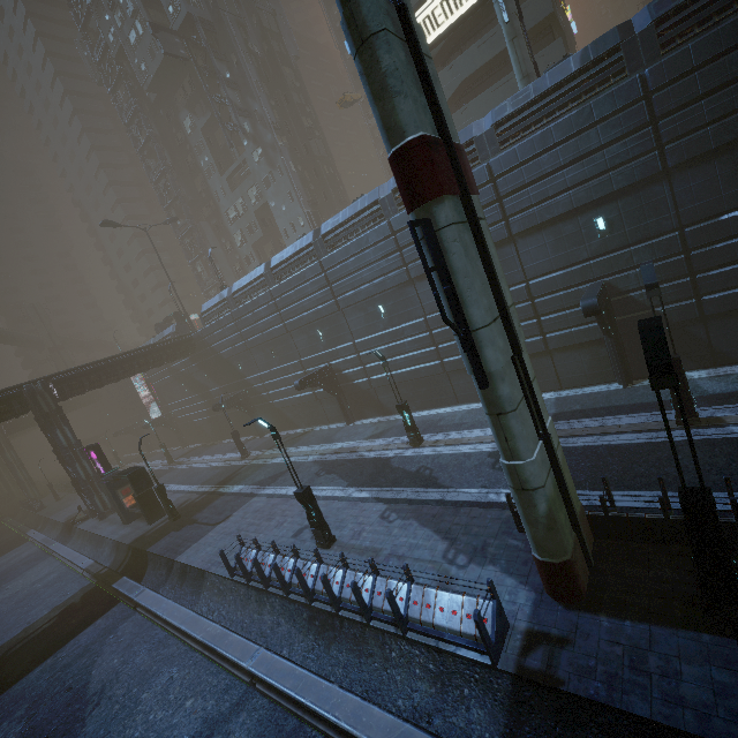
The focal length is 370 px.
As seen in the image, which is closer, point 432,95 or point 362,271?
point 432,95

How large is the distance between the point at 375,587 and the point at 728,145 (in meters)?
19.1

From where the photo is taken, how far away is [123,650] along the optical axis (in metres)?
14.7

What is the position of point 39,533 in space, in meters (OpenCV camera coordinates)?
(-31.73, 15.84, 35.56)

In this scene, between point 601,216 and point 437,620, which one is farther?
point 601,216

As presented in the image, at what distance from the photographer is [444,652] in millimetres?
8406

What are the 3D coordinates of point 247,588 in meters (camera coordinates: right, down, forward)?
(-4.55, 8.22, 13.80)

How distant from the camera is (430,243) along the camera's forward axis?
22.4ft

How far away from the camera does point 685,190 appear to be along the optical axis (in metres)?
14.1

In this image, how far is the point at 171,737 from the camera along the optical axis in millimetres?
10227

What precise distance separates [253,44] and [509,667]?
5978 centimetres

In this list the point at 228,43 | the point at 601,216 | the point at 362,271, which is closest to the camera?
the point at 601,216

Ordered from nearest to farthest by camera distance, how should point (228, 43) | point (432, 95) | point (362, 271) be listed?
point (432, 95)
point (362, 271)
point (228, 43)

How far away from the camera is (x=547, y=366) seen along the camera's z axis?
19344 mm

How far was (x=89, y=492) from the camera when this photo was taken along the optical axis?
96.8ft

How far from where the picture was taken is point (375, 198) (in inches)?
857

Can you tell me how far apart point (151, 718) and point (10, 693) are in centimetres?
916

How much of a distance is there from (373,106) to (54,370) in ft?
308

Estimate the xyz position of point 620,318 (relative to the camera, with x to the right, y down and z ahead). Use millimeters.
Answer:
(11330, -2256, 16594)

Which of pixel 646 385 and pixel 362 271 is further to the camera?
pixel 362 271

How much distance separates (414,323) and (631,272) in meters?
10.9

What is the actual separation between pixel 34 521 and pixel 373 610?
175ft

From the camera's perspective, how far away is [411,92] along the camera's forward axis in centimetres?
655
